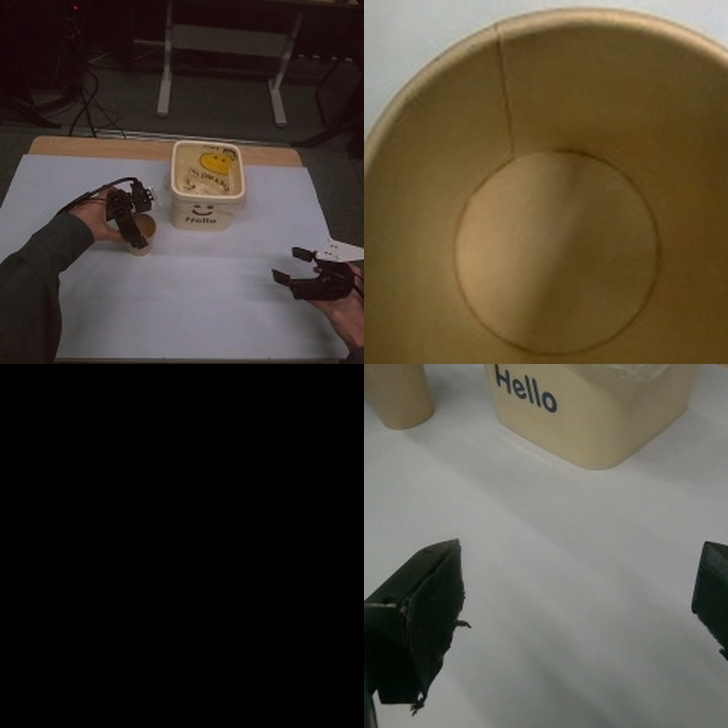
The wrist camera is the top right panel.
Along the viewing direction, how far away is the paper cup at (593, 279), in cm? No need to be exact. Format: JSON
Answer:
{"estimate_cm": 16}
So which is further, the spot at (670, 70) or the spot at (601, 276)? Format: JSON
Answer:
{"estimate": "spot at (601, 276)"}
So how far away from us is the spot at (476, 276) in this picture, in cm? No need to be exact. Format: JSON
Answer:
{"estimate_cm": 16}
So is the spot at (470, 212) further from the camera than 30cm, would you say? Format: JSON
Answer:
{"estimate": false}
